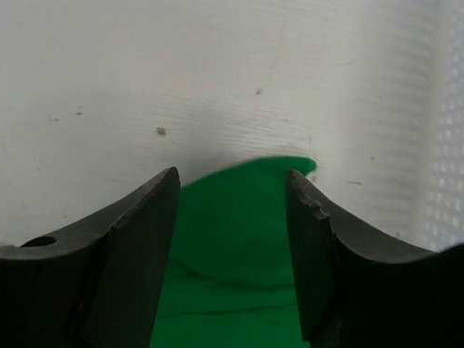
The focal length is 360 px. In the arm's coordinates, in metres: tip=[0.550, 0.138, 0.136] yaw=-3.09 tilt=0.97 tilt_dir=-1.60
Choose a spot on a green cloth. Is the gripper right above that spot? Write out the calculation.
Green cloth: at (228, 304)
Going straight down, the gripper lands at: (220, 174)
Offset right in the picture ≈ 0.007 m
Offset up in the picture ≈ -0.090 m
Picture right, in the arm's axes = (cos(yaw), sin(yaw)) = (cos(-3.09), sin(-3.09)) = (-0.999, -0.052)
Picture up, in the arm's axes = (-sin(yaw), cos(yaw)) = (0.052, -0.999)
Move = offset right × picture right + offset up × picture up = 0.007 × (-0.999, -0.052) + (-0.090) × (0.052, -0.999) = (-0.012, 0.090) m
Goal = tip + move = (0.550, 0.138) + (-0.012, 0.090) = (0.538, 0.228) m
Length of the move = √((-0.012)² + 0.090²) = 0.091 m
Lined up (within 0.02 m)? 0.091 ≥ 0.02, so no
